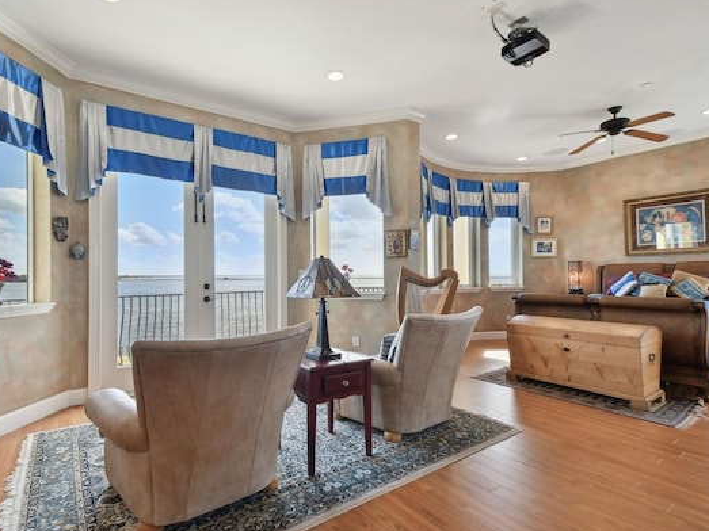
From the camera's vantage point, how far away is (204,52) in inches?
117

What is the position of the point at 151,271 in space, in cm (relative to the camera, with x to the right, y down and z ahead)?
(-194, 6, 346)

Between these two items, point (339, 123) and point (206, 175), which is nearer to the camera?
point (206, 175)

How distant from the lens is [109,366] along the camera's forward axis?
3.25 m

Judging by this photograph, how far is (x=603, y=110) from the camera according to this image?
4425mm

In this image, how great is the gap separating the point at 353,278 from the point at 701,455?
316 cm

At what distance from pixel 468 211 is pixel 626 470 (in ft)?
15.0

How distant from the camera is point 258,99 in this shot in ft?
12.6

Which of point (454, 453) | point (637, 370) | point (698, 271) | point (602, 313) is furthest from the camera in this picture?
point (698, 271)

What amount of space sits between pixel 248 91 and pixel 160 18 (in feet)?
3.79

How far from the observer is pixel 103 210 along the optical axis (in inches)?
127

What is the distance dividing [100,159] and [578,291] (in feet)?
20.3

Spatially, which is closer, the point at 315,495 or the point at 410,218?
the point at 315,495

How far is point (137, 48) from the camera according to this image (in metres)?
2.86

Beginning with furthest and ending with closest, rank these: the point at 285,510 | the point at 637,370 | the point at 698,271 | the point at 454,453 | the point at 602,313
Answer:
1. the point at 698,271
2. the point at 602,313
3. the point at 637,370
4. the point at 454,453
5. the point at 285,510

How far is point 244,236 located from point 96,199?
142cm

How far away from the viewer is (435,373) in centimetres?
254

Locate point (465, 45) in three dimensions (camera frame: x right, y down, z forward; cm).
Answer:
(85, -171, 305)

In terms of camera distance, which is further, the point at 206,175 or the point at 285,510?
the point at 206,175

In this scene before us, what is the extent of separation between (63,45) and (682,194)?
709cm

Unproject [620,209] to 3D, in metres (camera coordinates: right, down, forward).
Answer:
(3.92, -0.83, 5.93)

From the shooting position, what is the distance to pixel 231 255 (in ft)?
13.1

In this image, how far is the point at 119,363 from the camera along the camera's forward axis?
10.9 ft
